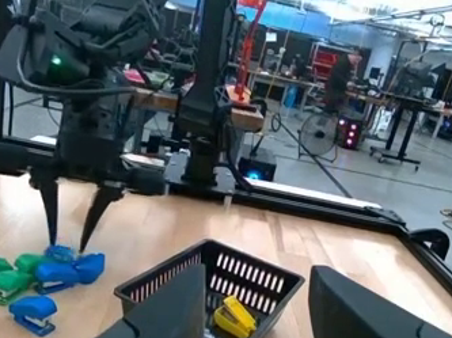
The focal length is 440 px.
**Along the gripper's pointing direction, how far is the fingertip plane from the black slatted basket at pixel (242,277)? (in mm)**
306 mm

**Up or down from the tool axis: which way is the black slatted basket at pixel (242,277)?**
down

